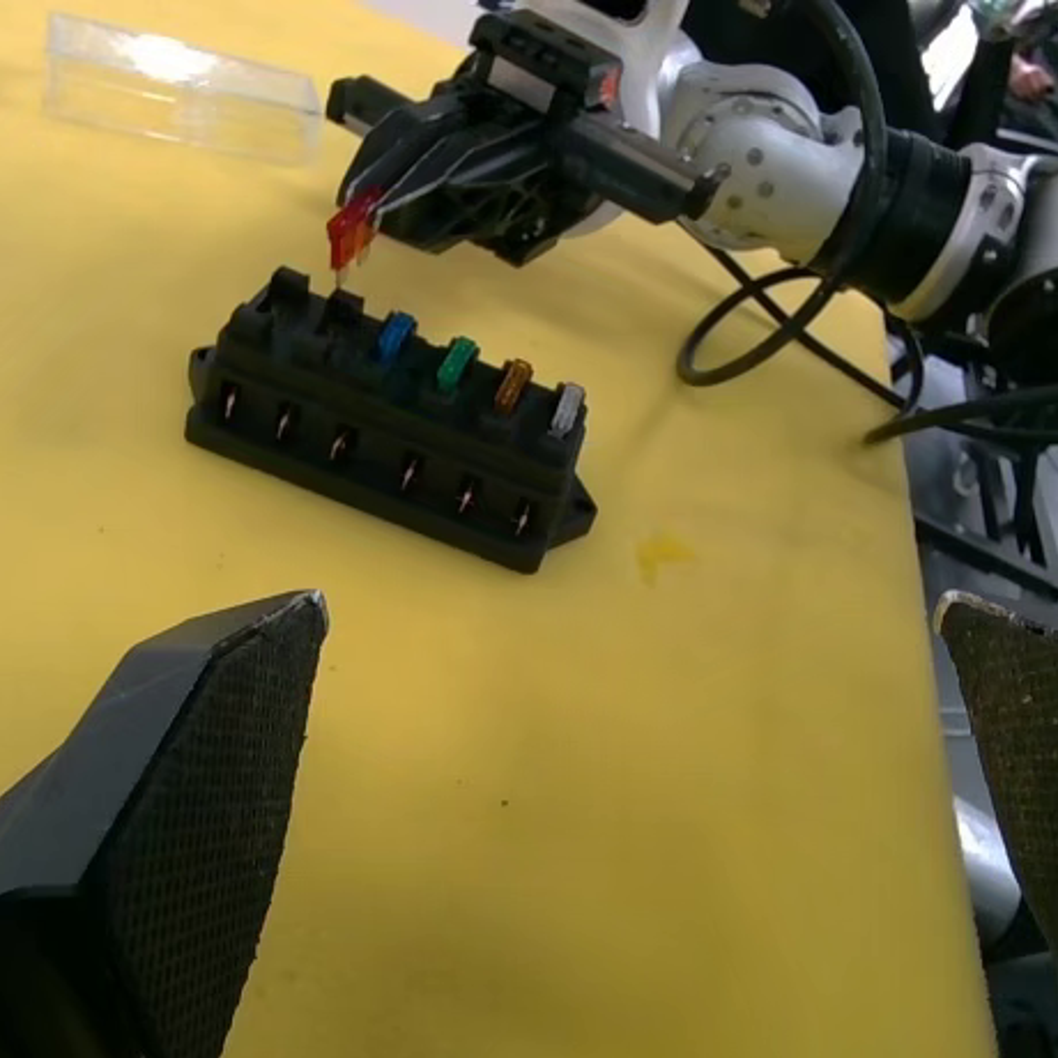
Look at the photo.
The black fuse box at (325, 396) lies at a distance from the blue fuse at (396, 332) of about 2.5 centimeters.
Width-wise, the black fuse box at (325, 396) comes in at 4.8 centimeters.
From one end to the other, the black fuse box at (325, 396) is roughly 10.4 centimeters.
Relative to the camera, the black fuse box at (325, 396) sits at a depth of 22.0 centimeters.
